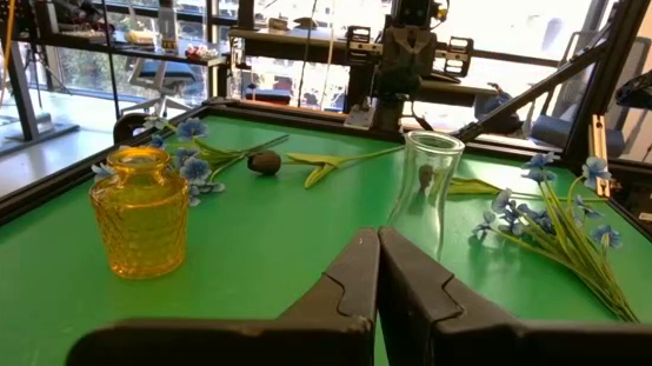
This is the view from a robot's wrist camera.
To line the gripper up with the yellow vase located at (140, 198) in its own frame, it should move 16.7 cm to the left and 6.0 cm down.
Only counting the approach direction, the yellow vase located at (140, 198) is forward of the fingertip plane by 17.1 cm.
